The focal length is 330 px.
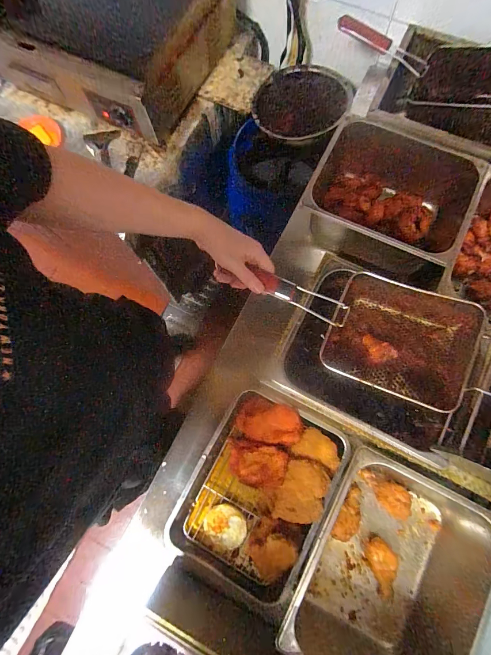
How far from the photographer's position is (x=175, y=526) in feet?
2.071

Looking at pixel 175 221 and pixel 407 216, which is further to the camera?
pixel 407 216

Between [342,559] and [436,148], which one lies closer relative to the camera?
[342,559]

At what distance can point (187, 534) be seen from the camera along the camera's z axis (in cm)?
63.0

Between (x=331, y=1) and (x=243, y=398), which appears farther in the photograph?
(x=331, y=1)

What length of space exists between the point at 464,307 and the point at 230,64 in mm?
897

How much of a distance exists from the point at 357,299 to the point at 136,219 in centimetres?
42.6

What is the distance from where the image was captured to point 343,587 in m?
0.604

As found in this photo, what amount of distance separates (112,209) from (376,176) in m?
0.627

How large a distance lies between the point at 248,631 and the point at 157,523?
0.793ft

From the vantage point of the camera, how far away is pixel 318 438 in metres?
0.620

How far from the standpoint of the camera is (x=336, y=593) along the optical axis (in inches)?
23.90

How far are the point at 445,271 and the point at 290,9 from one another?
85.1 cm

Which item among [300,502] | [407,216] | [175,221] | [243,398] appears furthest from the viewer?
[407,216]

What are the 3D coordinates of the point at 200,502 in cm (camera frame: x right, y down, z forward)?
(-8.9, 35.3, 65.2)

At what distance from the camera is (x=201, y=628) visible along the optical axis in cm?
54.4

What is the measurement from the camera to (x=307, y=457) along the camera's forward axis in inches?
23.93

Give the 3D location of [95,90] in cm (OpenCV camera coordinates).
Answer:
(-36.6, -58.1, 82.8)

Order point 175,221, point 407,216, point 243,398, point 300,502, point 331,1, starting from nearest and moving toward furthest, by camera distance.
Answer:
point 175,221, point 300,502, point 243,398, point 407,216, point 331,1

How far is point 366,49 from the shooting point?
915 millimetres

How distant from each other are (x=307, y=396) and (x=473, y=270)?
505 mm

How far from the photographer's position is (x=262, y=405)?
26.45 inches

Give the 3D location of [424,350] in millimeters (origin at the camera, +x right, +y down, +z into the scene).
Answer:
(333, 44, 595)
